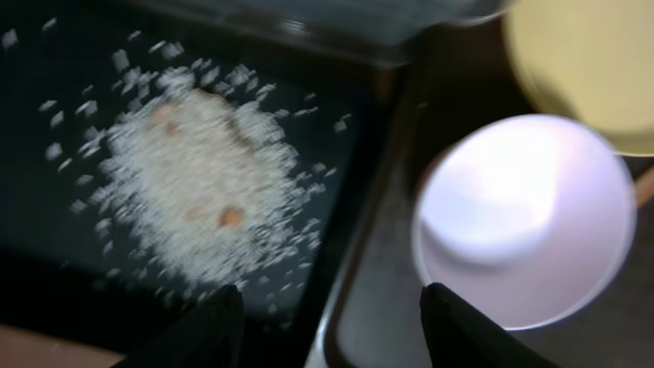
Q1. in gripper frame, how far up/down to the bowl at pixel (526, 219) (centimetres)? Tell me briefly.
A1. It's 4.7 cm down.

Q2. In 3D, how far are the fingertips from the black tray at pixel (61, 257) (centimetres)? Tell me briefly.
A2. That's about 21.2 cm.

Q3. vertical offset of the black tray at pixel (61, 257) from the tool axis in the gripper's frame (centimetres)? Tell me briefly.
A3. Move the gripper 6.5 cm down.

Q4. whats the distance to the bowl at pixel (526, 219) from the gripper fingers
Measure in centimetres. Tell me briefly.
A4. Approximately 18.6 cm.

